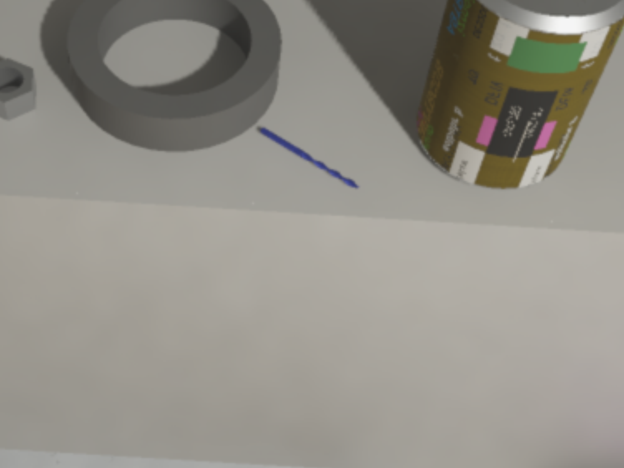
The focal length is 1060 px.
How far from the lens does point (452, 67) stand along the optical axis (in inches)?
18.50

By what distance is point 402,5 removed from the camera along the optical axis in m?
0.58

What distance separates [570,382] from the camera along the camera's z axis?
0.63 m

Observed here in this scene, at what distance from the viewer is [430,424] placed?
68.0 centimetres

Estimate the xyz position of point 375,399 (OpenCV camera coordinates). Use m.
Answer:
(0.039, 0.101, 0.652)

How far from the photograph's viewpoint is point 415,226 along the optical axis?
0.50 metres

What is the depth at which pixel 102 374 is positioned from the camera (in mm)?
632

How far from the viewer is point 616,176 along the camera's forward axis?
0.53 meters

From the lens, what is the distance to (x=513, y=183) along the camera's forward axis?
1.661ft

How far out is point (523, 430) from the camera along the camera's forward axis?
685mm
